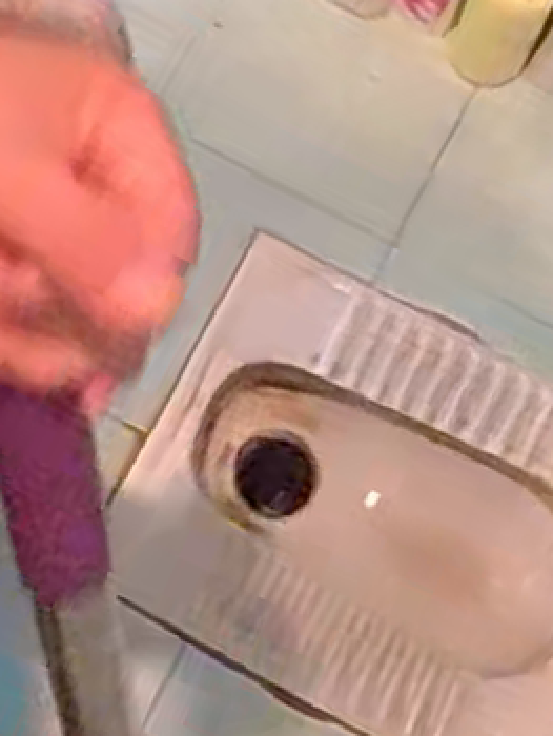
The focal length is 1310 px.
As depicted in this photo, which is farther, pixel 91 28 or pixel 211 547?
pixel 211 547

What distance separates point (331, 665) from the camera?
1.249 meters

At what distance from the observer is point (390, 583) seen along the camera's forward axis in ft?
4.530

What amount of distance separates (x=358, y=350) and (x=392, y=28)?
353 mm

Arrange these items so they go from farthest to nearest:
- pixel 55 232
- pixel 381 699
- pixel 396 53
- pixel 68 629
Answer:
pixel 396 53 > pixel 381 699 > pixel 68 629 > pixel 55 232

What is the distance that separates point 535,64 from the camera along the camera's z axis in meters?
1.344

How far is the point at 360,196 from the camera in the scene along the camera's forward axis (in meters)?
1.378

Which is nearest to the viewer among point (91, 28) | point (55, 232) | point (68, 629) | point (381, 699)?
point (55, 232)

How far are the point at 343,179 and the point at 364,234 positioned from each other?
65mm

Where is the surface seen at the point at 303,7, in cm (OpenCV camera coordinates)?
(3.0, -39.3, 139.5)

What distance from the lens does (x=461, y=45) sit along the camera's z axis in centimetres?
136.1

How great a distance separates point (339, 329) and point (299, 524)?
0.716 feet

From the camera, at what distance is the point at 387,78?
138.8cm

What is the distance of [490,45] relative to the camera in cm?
134.6

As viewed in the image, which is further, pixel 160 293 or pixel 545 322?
pixel 545 322

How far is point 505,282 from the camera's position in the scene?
4.454 feet

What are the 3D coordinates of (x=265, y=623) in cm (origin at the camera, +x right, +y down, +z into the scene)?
(-0.9, 23.7, 126.4)

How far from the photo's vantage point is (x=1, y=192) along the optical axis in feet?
0.919

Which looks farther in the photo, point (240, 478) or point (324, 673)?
point (240, 478)

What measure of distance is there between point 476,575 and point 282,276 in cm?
36.1

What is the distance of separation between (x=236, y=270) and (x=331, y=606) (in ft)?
1.137

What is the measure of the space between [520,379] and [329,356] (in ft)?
0.644

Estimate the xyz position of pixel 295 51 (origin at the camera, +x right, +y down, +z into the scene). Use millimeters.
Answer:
(20, -343, 1390)
